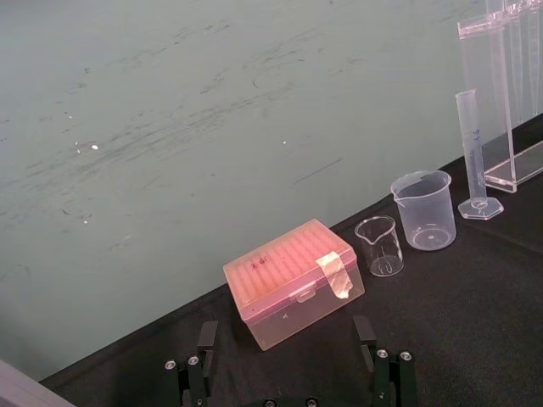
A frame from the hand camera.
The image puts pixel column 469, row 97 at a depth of 30.4 cm.
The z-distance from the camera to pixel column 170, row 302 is 69.5 cm.
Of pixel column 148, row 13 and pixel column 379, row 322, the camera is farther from pixel column 148, row 13.
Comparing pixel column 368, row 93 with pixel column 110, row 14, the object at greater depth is pixel column 368, row 93.
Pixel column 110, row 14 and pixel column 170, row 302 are 53.0 cm apart.
